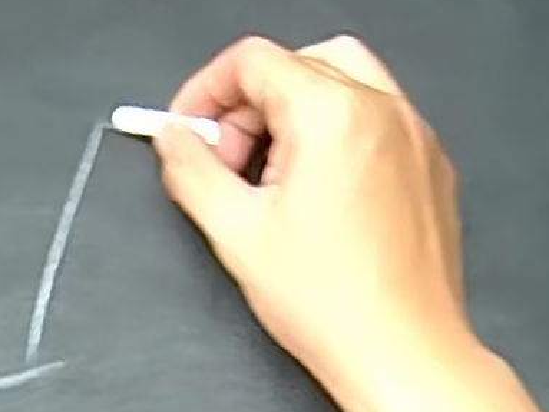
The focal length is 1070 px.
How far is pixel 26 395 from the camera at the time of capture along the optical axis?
14.30 inches

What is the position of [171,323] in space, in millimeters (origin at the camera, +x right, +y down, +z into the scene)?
(-37, 42, 377)

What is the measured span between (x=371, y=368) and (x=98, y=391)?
4.03 inches

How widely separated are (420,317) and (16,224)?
0.505ft

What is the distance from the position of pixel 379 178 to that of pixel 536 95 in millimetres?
122

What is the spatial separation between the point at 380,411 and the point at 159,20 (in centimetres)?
18.5

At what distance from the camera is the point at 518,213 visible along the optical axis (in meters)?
0.403

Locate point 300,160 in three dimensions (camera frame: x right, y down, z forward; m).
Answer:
(0.008, -0.014, 0.329)

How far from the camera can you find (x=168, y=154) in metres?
0.367

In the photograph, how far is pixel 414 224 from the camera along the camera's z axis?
32.9 cm

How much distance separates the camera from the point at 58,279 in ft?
1.243

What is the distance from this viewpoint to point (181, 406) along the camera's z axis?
365 millimetres

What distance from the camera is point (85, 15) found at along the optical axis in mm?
420

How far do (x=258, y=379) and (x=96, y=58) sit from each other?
14.0 cm

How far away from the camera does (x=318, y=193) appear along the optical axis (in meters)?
0.326

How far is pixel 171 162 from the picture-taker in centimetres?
36.3

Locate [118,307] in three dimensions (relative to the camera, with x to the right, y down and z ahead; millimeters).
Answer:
(-56, 36, 378)
